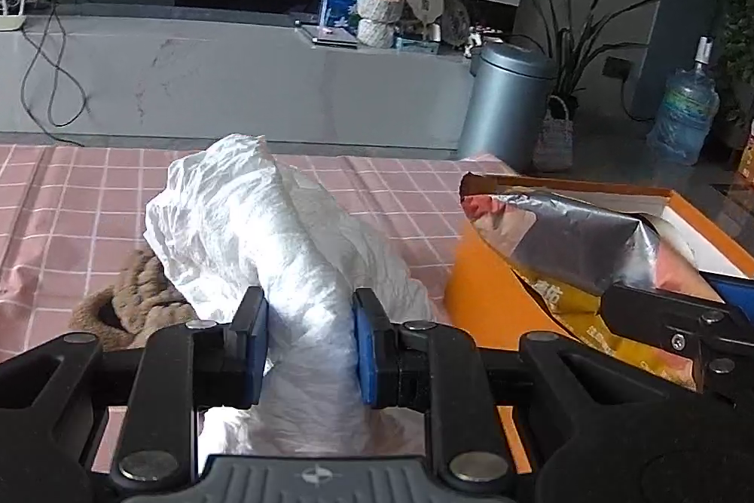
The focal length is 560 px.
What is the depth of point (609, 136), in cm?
227.9
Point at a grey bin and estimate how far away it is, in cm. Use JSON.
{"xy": [516, 78], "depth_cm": 155.9}
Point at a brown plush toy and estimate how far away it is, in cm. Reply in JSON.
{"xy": [144, 302], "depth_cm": 32.7}
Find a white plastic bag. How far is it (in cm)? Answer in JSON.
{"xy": [236, 221], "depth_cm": 14.8}
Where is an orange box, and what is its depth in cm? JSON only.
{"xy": [486, 299], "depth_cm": 37.4}
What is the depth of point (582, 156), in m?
2.011
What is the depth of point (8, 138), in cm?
147.1
